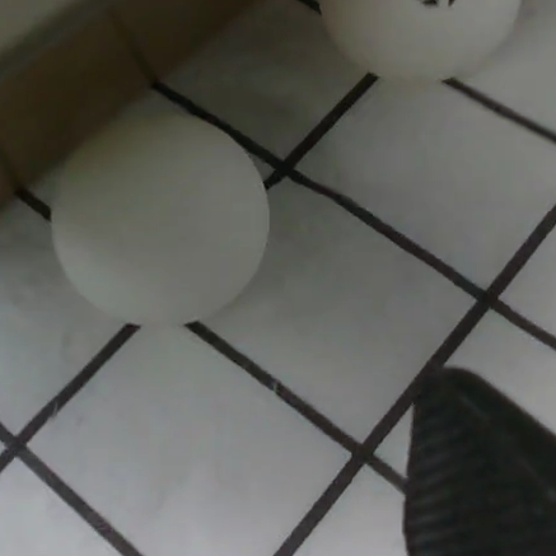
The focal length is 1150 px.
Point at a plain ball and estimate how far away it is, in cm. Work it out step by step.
Location: (164, 201)
Endpoints: (52, 219), (269, 219)
Span in pixels = 269 - 52 = 217 px
True span ≈ 4.1 cm
Distance = focal length * true span / span in pixels = 1150 * 4.1 / 217 = 21.7 cm
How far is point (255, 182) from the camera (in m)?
0.216
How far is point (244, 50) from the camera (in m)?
0.258
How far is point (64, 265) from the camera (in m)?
0.220
